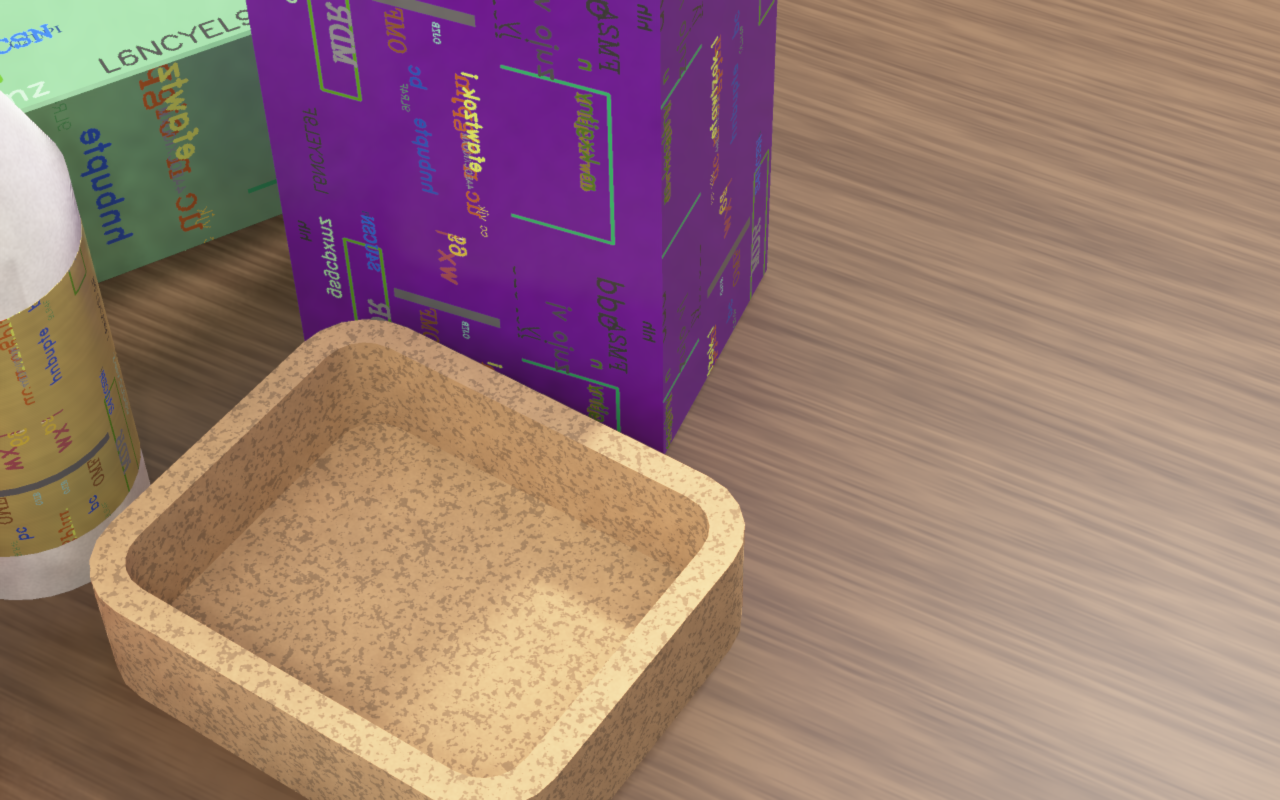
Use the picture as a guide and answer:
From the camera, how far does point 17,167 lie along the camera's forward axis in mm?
430

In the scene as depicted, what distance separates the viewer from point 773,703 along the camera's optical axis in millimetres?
474

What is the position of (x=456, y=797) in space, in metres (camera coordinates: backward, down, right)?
(-0.425, 0.074, -0.034)

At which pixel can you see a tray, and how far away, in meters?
[421,581], 0.493 meters

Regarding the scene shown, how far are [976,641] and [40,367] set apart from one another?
0.20 meters

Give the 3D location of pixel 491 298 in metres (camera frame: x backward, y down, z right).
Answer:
(-0.505, -0.023, -0.033)

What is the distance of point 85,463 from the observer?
0.48 meters

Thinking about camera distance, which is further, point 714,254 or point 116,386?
point 714,254

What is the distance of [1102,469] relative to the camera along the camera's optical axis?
51.7 cm

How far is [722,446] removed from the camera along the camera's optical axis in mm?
523

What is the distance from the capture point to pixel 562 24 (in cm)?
43.9

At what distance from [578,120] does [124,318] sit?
0.15 m

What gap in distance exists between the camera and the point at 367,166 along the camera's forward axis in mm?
491

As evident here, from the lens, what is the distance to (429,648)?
0.48 meters

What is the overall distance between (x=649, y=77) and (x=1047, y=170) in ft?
0.59

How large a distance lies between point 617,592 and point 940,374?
0.332 feet

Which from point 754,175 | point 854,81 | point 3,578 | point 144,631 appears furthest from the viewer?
point 854,81

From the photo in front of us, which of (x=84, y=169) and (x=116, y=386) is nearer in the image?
(x=116, y=386)
